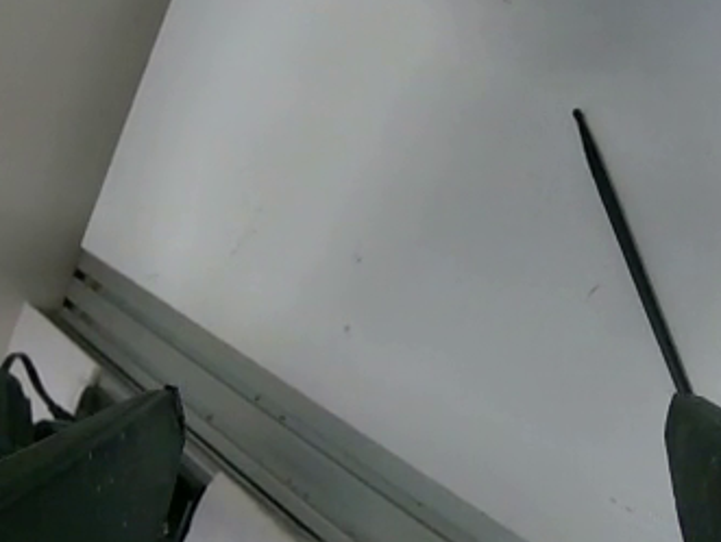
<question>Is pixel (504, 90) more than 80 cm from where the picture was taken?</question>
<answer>No.</answer>
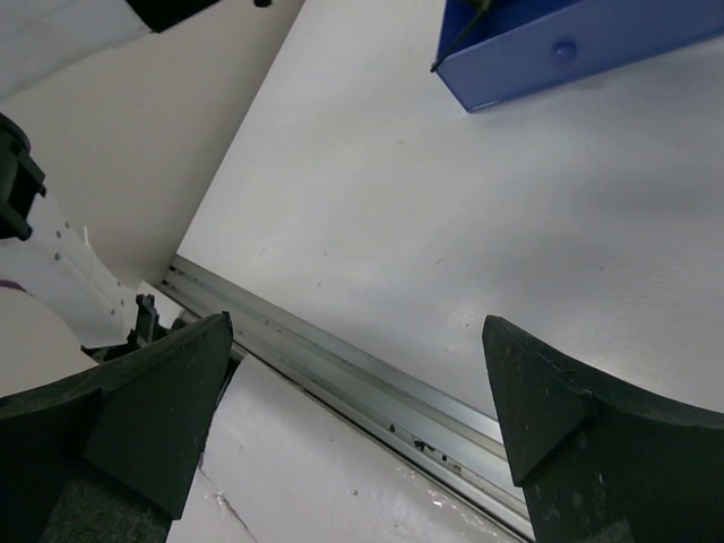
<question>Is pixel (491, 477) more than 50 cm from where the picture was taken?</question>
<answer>No.</answer>
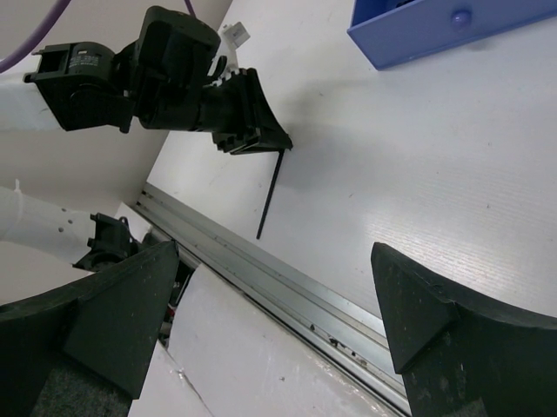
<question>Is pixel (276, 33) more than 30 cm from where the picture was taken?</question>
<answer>Yes.</answer>
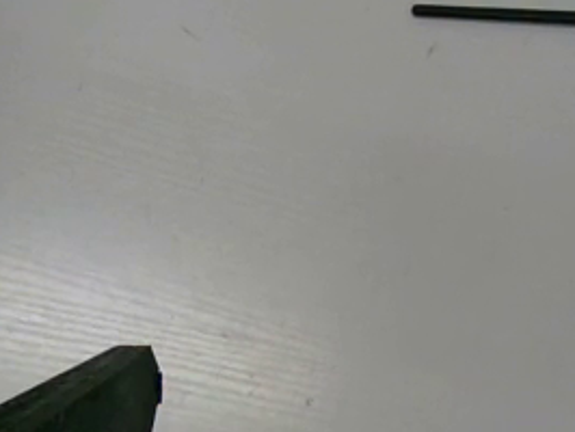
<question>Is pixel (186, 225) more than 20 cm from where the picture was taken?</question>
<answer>Yes.</answer>
